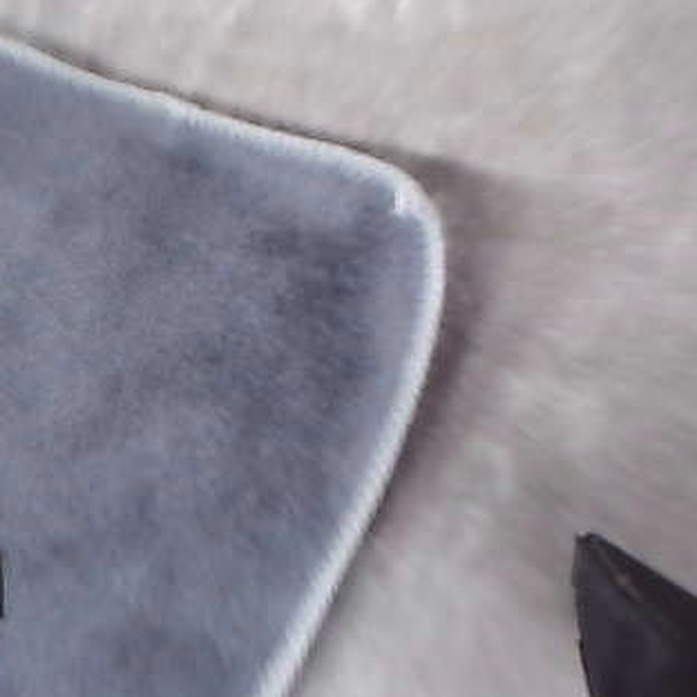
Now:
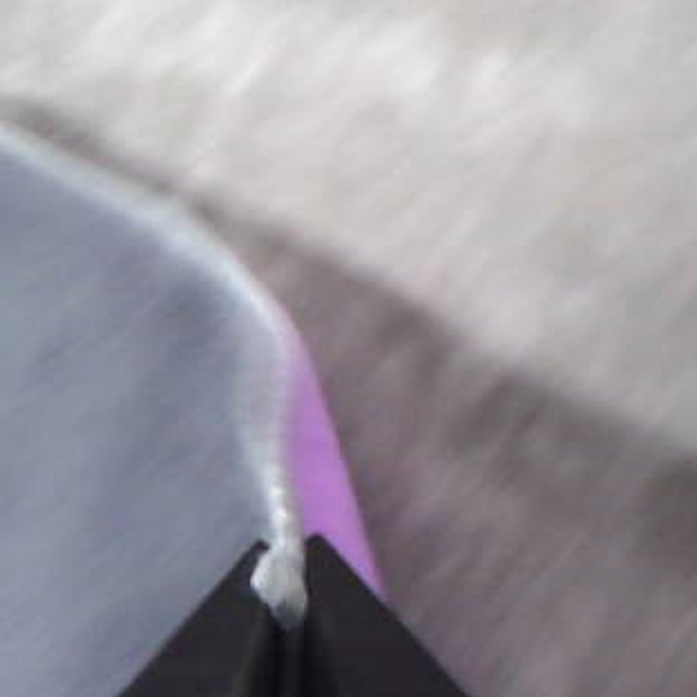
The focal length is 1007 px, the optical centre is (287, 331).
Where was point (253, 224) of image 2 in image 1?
[236, 107]
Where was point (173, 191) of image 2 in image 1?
[173, 91]
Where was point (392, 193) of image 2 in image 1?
[340, 76]
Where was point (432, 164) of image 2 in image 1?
[368, 56]
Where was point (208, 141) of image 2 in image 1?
[200, 59]
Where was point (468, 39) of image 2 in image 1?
out of view
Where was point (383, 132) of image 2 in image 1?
[334, 41]
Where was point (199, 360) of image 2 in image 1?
[194, 197]
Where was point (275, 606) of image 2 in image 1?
on the gripper
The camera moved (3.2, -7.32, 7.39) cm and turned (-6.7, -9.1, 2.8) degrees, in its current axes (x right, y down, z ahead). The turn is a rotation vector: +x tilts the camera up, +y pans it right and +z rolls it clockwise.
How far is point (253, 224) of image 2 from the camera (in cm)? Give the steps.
Same point in image 1: (236, 107)
Lens distortion: small
With the camera's turn undone = (236, 107) rotated by (6.7, 9.1, -2.8) degrees = (383, -23)
Disparity in y = -23 − 224 = -247 px
Pixels from centre = -23 − 331 = -354 px
Depth = (focal length × move down − pixels from centre × move ahead) / disparity = (1007 × (-7.32) − (-354) × 7.39) / (-247) = (-7371.24 − (-2616.06)) / (-247) = -4755.18 / (-247) = 19.3 cm
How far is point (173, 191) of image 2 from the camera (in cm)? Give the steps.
Same point in image 1: (173, 91)
Lens distortion: small
With the camera's turn undone = (173, 91) rotated by (6.7, 9.1, -2.8) degrees = (318, -34)
Disparity in y = -34 − 191 = -225 px
Pixels from centre = -34 − 331 = -365 px
Depth = (focal length × move down − pixels from centre × move ahead) / disparity = (1007 × (-7.32) − (-365) × 7.39) / (-225) = (-7371.24 − (-2697.35)) / (-225) = -4673.89 / (-225) = 20.8 cm
